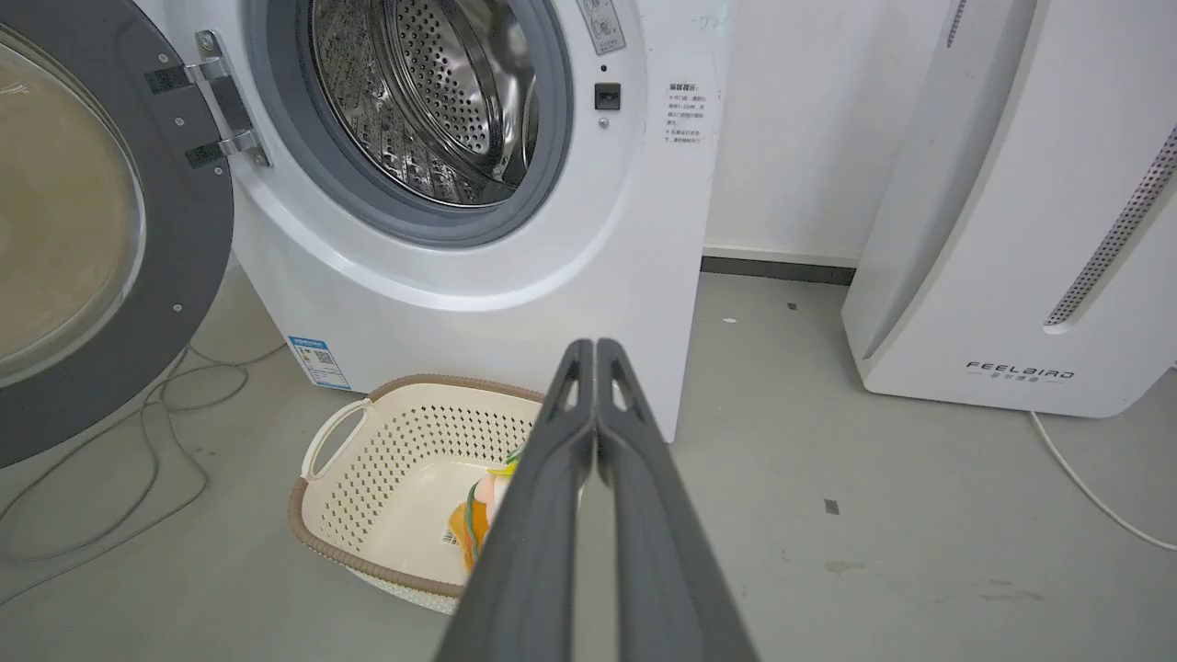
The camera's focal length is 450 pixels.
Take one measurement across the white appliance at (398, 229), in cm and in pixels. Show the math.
Real size ≈ 55.8 cm
Opposite edges: (87, 229), (703, 229)
Size in the image = 703 - 87 = 616 px
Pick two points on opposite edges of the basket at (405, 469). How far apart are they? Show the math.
Real size ≈ 25.0 cm
Opposite edges: (360, 578), (445, 377)
Size in the image = sqrt((445 - 360)^2 + (578 - 377)^2) = 218 px
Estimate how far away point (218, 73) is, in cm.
45.1
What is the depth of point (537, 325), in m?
0.56
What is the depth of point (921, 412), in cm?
71.5
